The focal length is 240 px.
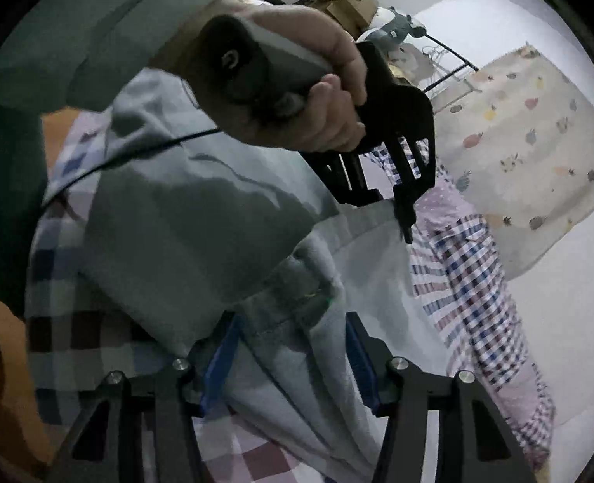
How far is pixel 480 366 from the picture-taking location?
0.564 m

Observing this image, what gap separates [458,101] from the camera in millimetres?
1089

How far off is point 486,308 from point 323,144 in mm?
858

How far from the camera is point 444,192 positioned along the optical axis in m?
0.751

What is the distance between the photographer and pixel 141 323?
9.5 cm

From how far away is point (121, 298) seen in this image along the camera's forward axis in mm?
93

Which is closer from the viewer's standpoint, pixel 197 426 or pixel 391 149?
pixel 197 426

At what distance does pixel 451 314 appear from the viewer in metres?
0.586

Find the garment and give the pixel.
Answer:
(202,227)

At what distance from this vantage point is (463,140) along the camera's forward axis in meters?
1.093

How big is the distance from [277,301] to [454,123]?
5.358 ft

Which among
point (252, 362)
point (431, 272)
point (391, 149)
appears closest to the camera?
point (252, 362)

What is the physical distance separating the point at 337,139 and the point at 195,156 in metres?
0.107

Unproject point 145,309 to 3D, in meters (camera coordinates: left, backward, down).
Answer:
(0.075, -0.096, 0.033)

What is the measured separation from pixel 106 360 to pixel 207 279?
76 mm

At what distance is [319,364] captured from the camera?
4.86 inches

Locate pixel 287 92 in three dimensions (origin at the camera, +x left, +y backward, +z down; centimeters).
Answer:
(0.4, -8.3, -6.1)

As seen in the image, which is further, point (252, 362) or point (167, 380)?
point (252, 362)

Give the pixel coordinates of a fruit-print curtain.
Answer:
(520, 133)
